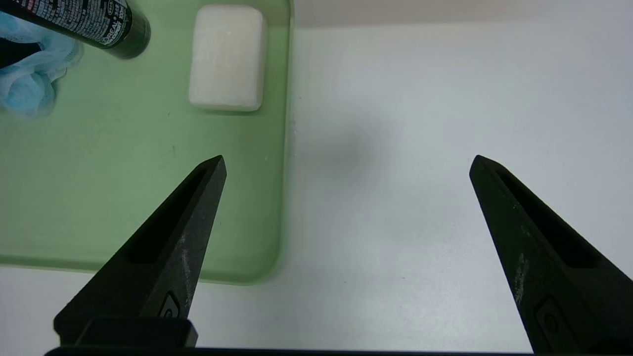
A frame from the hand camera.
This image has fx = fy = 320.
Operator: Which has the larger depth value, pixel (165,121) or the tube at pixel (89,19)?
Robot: pixel (165,121)
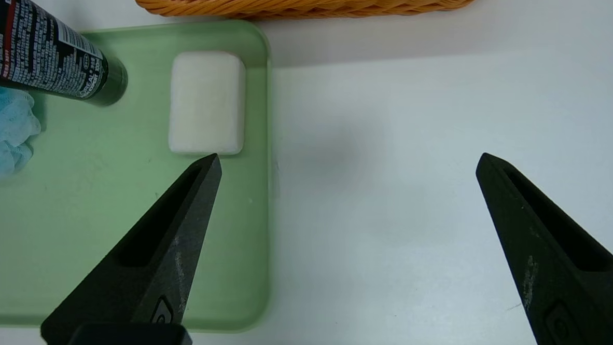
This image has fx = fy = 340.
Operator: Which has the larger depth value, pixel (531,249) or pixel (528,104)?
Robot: pixel (528,104)
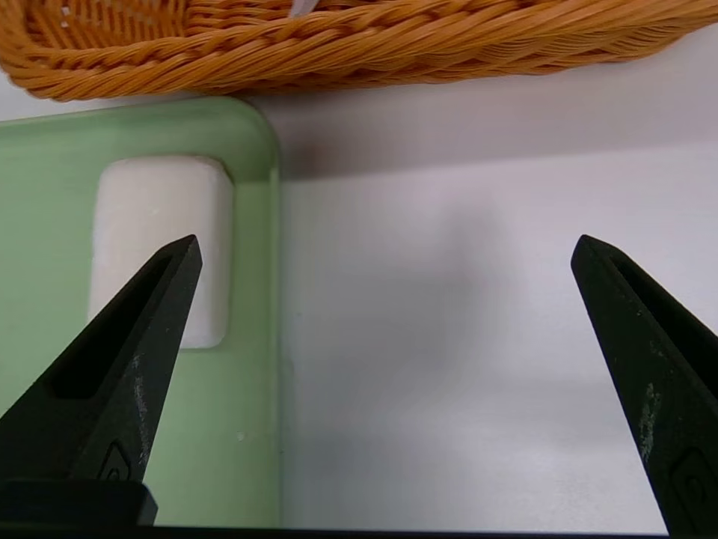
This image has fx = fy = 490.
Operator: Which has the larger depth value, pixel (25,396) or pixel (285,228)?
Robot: pixel (285,228)
